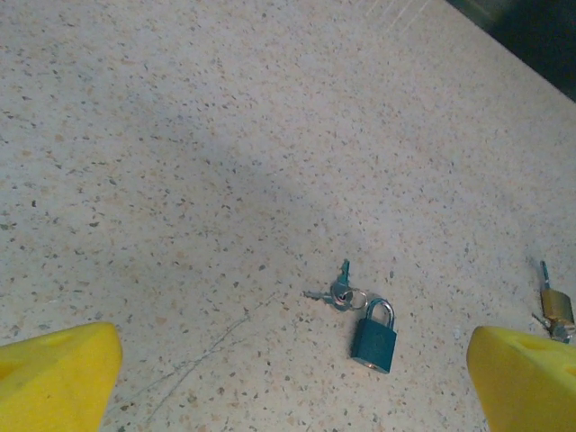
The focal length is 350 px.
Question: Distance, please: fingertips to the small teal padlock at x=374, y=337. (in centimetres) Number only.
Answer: 13.1

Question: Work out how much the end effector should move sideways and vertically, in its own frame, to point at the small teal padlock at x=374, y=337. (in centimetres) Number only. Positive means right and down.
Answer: [4.9, 8.6]

